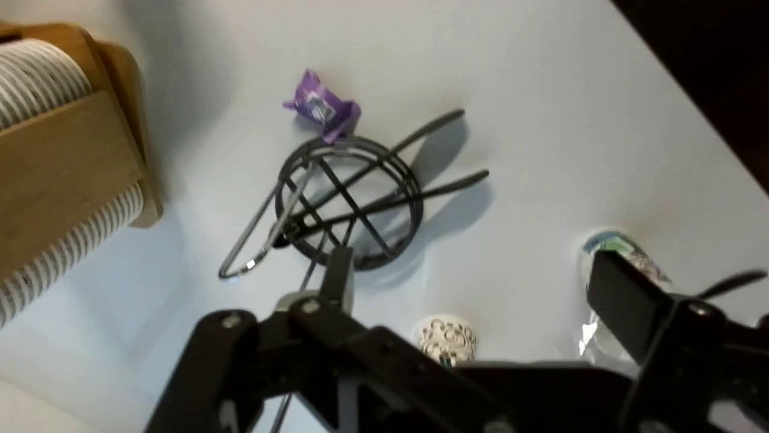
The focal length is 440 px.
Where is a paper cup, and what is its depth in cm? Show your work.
Location: (444, 335)
Edge pixels: (417, 323), (474, 352)
Apparent size = sqrt((474 - 417)^2 + (352 - 323)^2) = 64 px
True size: about 8.1 cm
Depth = focal length * true size / apparent size = 440 * 8.1 / 64 = 55.7 cm
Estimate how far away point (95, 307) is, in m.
0.659
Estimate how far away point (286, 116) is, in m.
0.468
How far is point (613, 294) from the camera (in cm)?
14.5
